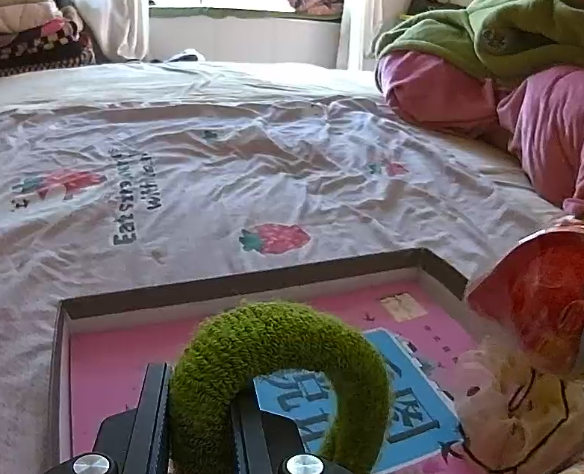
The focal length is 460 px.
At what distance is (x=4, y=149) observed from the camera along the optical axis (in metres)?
0.59

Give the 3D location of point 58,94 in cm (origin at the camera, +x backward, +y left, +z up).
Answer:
(-104.7, 59.0, 38.2)

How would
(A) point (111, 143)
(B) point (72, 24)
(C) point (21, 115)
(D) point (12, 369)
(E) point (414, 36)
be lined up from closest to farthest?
(D) point (12, 369) → (A) point (111, 143) → (C) point (21, 115) → (E) point (414, 36) → (B) point (72, 24)

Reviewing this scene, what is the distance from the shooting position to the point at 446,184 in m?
0.63

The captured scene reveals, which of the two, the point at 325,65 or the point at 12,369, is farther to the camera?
the point at 325,65

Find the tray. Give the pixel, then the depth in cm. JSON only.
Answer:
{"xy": [241, 289], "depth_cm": 34.1}

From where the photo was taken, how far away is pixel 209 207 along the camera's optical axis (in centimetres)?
49.4

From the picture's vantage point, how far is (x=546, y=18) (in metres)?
0.71

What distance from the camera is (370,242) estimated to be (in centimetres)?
47.7

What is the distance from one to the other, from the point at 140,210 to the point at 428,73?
2.415 ft

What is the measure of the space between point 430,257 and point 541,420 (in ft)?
0.61

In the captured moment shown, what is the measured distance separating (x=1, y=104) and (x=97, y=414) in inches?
40.90

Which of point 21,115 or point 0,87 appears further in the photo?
point 0,87

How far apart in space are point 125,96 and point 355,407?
3.435ft

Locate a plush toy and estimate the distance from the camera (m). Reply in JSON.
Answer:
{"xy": [521, 418], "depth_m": 0.229}

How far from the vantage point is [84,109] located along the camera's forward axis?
2.635 ft

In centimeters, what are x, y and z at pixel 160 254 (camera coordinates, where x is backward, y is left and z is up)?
(-40.6, 11.8, -1.5)

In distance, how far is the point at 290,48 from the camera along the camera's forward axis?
289.1 centimetres

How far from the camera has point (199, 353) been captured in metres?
0.10

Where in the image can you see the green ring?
(278,403)
